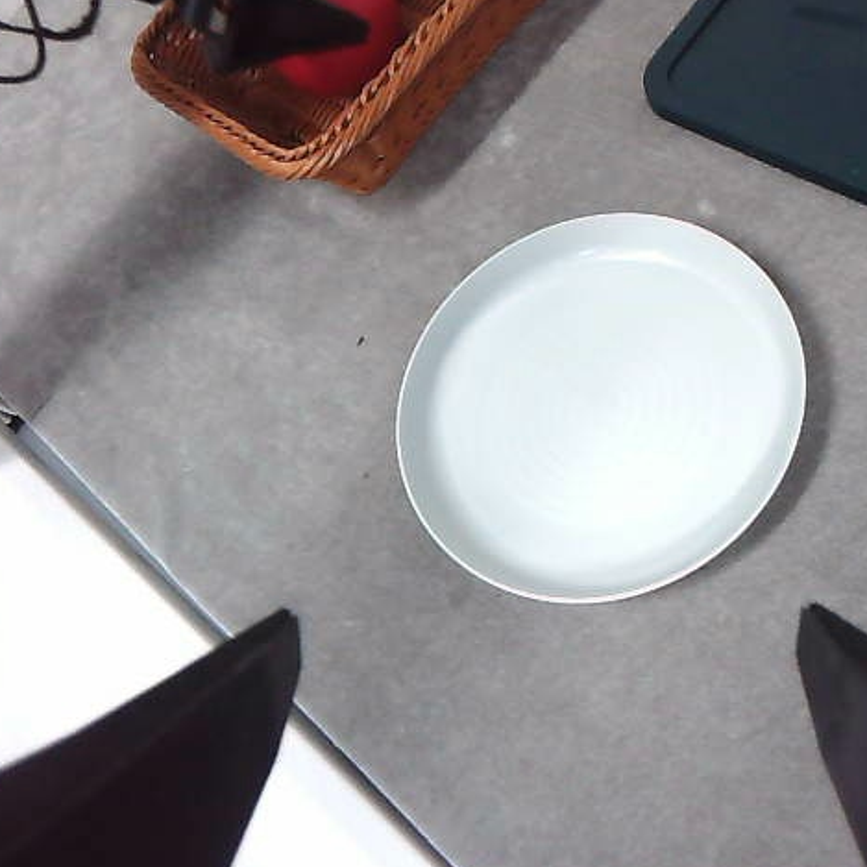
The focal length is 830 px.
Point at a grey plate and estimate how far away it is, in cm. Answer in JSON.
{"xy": [599, 409], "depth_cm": 38.0}
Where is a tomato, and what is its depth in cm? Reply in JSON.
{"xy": [342, 56], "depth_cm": 45.5}
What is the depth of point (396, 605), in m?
0.381
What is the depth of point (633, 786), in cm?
32.2
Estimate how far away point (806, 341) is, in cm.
36.4
